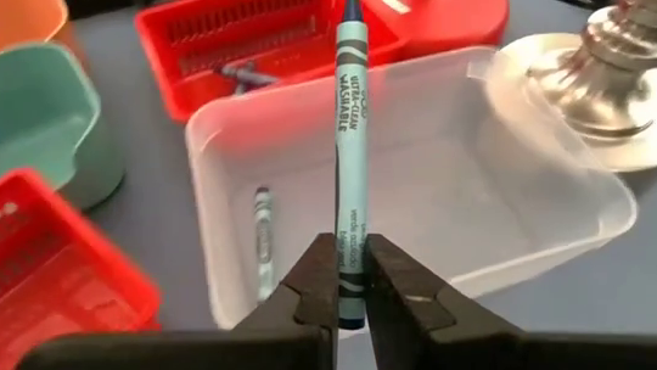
Question: Camera-to-blue-grey crayon at (348, 145) range? Use metres. Round it.
Answer: 0.10 m

Question: Camera-to-point at (456, 360) range? Use metres. Round it.
Answer: 0.05 m

Question: Camera-to-point at (119, 68) range? Use metres. Round it.
Answer: 0.32 m

